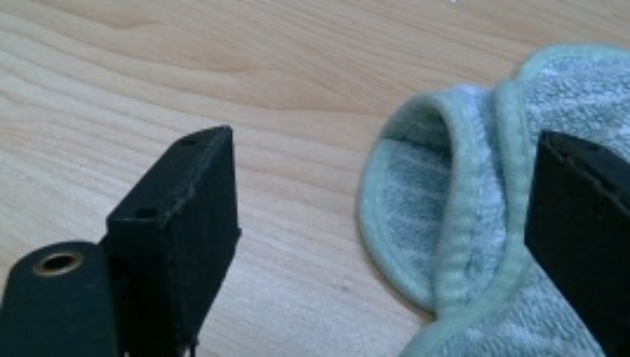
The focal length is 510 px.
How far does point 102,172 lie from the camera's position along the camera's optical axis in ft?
0.56

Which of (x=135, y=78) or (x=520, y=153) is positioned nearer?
(x=520, y=153)

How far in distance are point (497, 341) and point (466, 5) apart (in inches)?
7.97

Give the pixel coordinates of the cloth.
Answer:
[560, 346]

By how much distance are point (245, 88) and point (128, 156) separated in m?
0.05

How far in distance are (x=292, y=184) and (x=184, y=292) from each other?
106 millimetres

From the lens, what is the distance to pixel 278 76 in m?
0.21

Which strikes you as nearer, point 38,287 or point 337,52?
point 38,287

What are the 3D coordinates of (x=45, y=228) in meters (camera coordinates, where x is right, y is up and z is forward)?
(-0.079, -0.015, 0.156)

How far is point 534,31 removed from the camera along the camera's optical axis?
0.864ft

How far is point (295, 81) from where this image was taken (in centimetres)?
21.1

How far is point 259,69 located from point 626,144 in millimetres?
139

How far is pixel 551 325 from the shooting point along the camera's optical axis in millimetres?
118

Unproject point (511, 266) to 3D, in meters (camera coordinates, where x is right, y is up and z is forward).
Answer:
(0.057, -0.025, 0.147)

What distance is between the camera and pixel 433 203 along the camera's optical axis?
17.1 centimetres

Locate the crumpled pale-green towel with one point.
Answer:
[595,137]

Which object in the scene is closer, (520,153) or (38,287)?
(38,287)

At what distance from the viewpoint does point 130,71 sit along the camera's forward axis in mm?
201

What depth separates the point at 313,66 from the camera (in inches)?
8.62
